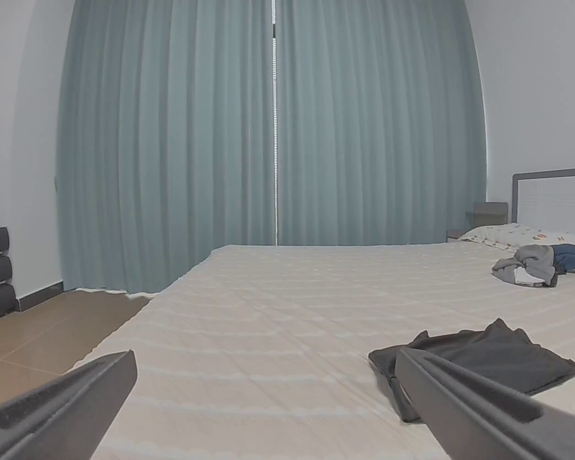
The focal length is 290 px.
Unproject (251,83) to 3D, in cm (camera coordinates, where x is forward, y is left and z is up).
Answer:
(179.1, 23.6, 99.1)

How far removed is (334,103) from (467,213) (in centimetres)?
134.2

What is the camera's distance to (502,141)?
181.5 cm

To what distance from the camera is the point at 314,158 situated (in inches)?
74.22

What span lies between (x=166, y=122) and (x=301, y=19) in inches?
48.63

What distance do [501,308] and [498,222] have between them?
1.585 m

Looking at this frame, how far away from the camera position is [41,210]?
156.1 cm

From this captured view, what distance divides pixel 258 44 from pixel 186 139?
84.5 cm

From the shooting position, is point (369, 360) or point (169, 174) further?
point (169, 174)

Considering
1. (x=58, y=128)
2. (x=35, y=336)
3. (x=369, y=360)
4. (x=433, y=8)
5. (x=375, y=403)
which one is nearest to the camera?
(x=375, y=403)

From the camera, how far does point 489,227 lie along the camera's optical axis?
1619 millimetres

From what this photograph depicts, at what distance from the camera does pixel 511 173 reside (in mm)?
1768

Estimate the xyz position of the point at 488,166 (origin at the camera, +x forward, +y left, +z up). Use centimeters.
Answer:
(202.0, -161.5, 48.8)

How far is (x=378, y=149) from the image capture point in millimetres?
1924

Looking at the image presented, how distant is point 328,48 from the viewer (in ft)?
5.968

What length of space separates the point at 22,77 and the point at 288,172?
1.915m

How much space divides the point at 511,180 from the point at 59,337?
2.979 m

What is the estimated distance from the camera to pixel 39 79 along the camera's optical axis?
4.552 ft

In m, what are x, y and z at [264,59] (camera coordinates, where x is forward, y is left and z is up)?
(1.784, 0.141, 1.172)

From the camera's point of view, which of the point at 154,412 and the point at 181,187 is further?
the point at 181,187

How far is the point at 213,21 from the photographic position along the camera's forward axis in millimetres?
1718

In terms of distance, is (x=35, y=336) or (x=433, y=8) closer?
(x=35, y=336)

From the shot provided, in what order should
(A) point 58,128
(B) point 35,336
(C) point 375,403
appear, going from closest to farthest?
1. (C) point 375,403
2. (B) point 35,336
3. (A) point 58,128
